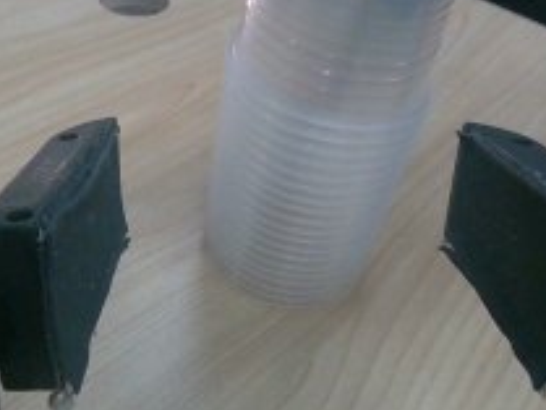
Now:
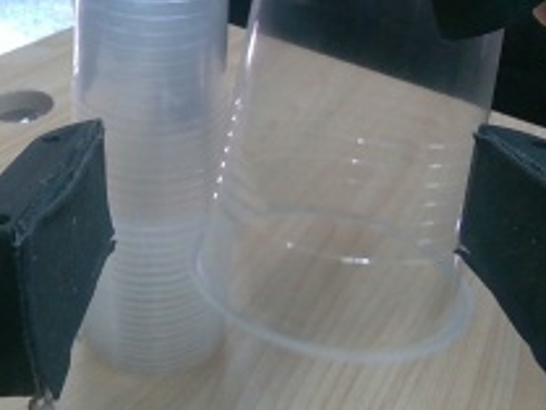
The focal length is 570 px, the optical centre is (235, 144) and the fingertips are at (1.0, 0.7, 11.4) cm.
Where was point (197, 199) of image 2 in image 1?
[388, 99]
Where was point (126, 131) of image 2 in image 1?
[317, 12]
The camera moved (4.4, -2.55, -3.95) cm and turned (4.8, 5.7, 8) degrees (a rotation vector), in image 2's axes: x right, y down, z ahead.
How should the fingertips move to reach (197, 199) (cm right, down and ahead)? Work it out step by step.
Same point in image 1: (388, 99)
Lens distortion: small
Without the rotation = (388, 99) rotated by (-4.8, -5.7, -8) degrees = (324, 131)
Disparity in x = 324 - 197 = 127 px
Pixels from centre = 324 - 235 = 89 px
Depth = (focal length · move right - pixels from centre · move ahead) / disparity = (570 · 4.4 - 89 · (-3.95)) / 127 = (2508 - (-351.55)) / 127 = 2859.55 / 127 = 22.5 cm
Right of the camera = (x - centre x) · depth / focal length = (197 - 235) · 22.5 / 570 = -1.5 cm
Down from the camera = (y - centre y) · depth / focal length = (199 - 144) · 22.5 / 570 = 2.2 cm
From the fingertips = (right, down, depth) - fingertips = (-1.5, 2.2, 22.5) - (1.0, 0.7, 11.4) = (-2.5, 1.5, 11.1) cm
Between the fingers? no
